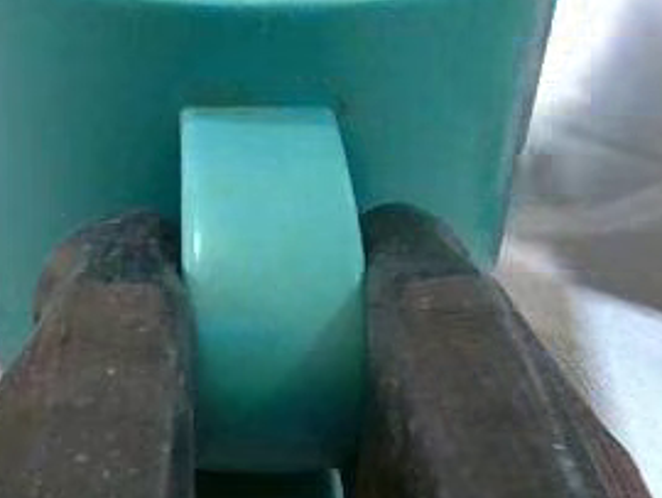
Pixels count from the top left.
How far from the camera would you say point (364, 116) is?
A. 96 mm
B. 65 mm
A
How far from the camera would you say point (212, 447) is?
A. 76 mm
B. 44 mm
C. 26 mm
A
From the camera, how far is point (158, 77)?
A. 179 mm
B. 90 mm
B
If I drew a straight line from point (1, 158) to point (158, 77), how long would it be?
A. 87 mm
B. 26 mm
C. 48 mm
D. 160 mm
B
What's the extra depth of point (1, 158) beyond point (165, 246), in millimetres? Roughly is fine.
24 mm
i need the depth for point (197, 158)
A. 119 mm
B. 43 mm
C. 85 mm
D. 60 mm
C
How far off is point (212, 447) from point (283, 288), in millimetres? Roughly is fine.
13 mm
Could you estimate how far point (283, 288) is from the camera?
A. 76 mm
B. 19 mm
C. 153 mm
D. 38 mm
A
